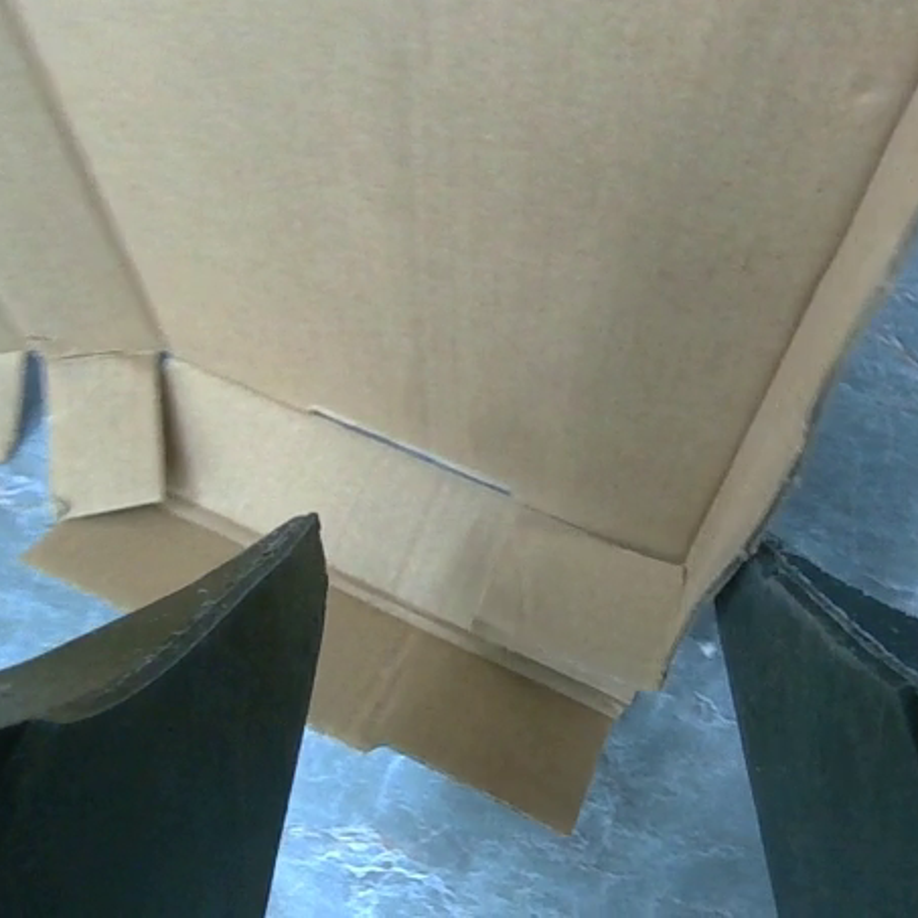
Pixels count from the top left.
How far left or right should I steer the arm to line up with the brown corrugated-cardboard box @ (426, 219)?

Best guess: 13 mm left.

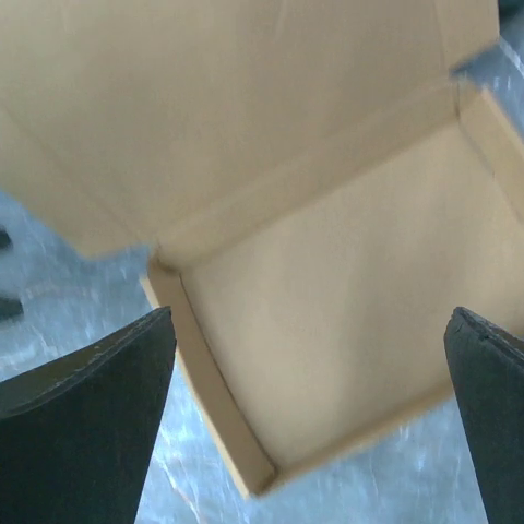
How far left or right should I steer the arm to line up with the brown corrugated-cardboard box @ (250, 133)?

Best guess: 30 mm left.

